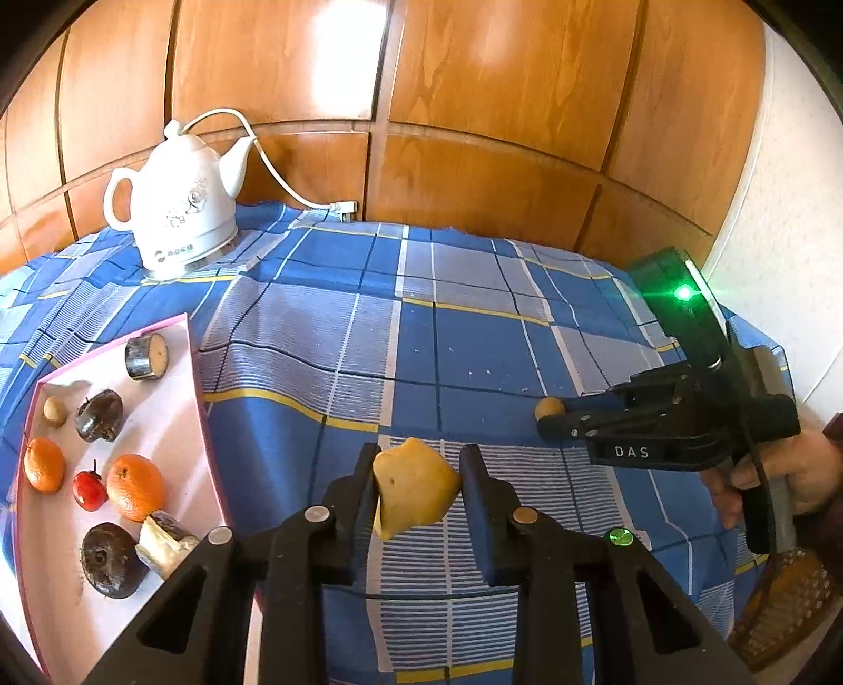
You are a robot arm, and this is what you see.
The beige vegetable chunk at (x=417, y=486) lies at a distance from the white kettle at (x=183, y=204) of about 38.3 centimetres.
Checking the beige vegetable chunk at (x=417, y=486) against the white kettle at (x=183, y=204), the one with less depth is the beige vegetable chunk.
